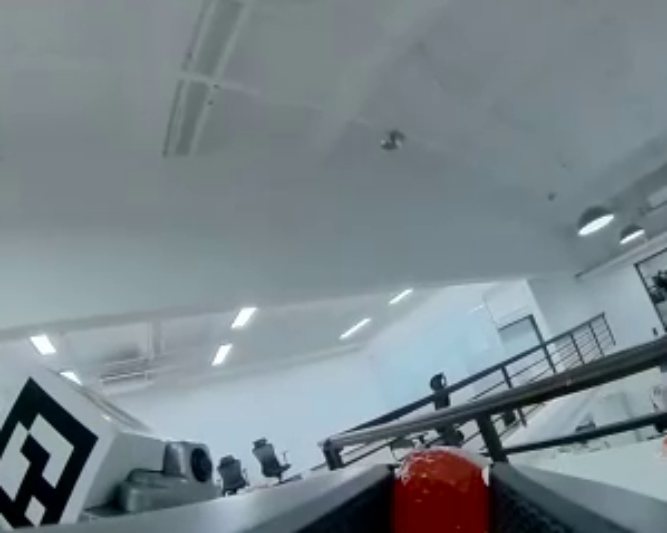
Looking at this photo, what's the depth of the surface at (547, 429)? (in m)
Answer:
3.30
How much distance separates the camera from the surface at (596, 192)? (in m)
Answer:
4.95
What's the distance to the strawberry near (440, 502) from the camera position? (in m)
Answer:
0.09
